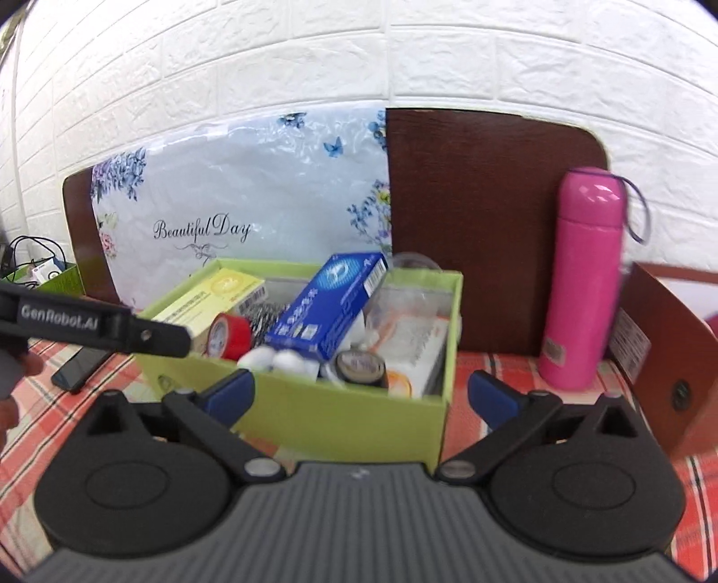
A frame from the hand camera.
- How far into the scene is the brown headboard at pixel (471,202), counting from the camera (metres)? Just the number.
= 0.284
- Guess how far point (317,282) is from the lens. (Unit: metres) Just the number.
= 0.287
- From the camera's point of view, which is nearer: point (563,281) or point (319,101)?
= point (563,281)
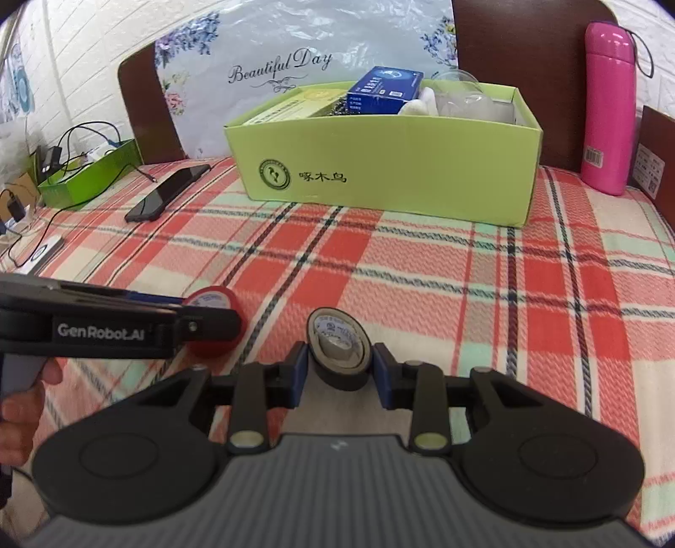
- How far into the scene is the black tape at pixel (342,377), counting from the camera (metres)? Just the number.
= 0.128
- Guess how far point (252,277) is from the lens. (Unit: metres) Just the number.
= 0.233
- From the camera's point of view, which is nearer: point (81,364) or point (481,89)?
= point (81,364)
